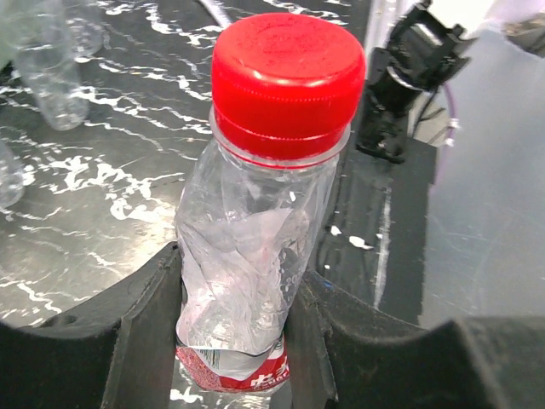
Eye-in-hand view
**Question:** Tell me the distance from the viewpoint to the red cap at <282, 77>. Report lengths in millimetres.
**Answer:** 66 millimeters.

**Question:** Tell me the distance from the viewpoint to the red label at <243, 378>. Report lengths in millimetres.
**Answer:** 124 millimeters.

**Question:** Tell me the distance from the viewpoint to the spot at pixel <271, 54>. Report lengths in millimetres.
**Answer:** 70 millimeters.

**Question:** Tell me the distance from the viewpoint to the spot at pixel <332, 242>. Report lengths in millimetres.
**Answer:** 444 millimeters.

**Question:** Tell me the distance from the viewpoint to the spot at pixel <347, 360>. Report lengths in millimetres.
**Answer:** 62 millimeters.

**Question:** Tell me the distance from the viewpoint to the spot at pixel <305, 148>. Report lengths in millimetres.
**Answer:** 74 millimeters.

